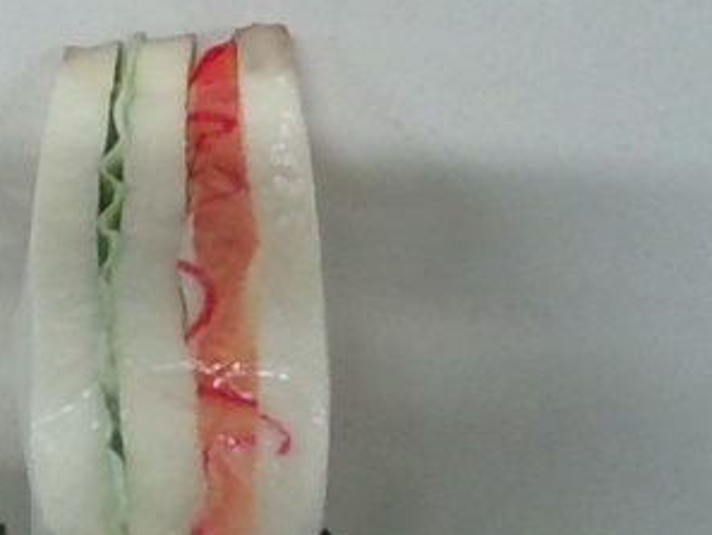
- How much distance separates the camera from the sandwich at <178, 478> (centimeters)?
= 13.7
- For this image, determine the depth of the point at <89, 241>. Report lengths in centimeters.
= 15.7
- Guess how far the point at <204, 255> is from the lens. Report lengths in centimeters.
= 15.7
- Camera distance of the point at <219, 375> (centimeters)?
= 14.6
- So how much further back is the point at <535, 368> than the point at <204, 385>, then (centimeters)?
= 7.7
